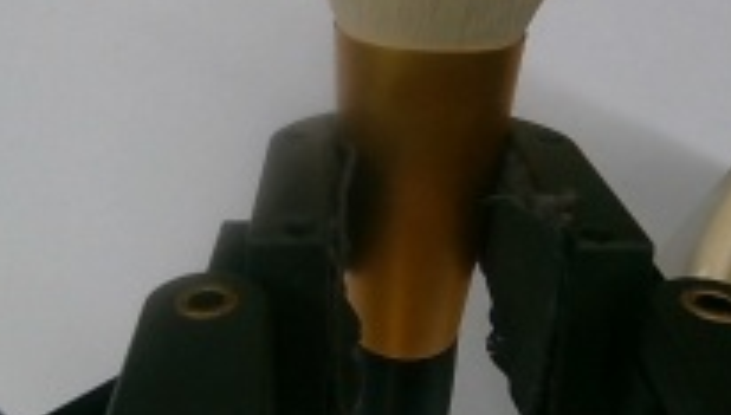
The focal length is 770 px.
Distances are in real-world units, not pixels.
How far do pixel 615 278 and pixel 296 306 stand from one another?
0.101ft

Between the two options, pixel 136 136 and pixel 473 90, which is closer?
pixel 473 90

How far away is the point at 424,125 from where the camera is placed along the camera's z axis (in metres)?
0.087

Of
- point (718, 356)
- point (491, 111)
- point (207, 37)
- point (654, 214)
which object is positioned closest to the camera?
point (718, 356)

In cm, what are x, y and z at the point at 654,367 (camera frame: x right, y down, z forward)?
(2.6, 1.4, 7.1)

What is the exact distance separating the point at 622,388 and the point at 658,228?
190mm

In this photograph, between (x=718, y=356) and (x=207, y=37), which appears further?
(x=207, y=37)

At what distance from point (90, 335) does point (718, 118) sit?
22.4 centimetres

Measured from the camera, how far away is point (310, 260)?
0.075 m

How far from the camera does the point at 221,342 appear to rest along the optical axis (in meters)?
0.067

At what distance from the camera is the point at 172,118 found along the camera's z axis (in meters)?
0.277

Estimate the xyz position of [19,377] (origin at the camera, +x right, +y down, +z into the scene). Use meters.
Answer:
(-0.109, 0.053, 0.242)

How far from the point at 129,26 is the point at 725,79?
223mm

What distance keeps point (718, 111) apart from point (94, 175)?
220 mm

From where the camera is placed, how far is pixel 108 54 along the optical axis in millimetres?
289

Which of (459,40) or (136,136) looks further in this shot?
(136,136)

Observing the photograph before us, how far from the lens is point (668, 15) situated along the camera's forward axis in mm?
288

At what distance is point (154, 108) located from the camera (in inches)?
10.99

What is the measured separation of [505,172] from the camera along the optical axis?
93 millimetres

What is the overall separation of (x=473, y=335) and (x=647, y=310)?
0.559ft

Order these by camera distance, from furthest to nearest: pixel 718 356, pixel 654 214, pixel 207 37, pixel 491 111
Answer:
pixel 207 37 > pixel 654 214 > pixel 491 111 > pixel 718 356

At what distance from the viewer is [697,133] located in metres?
0.268

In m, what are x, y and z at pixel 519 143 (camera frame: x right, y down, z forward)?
(0.019, -0.008, 0.094)
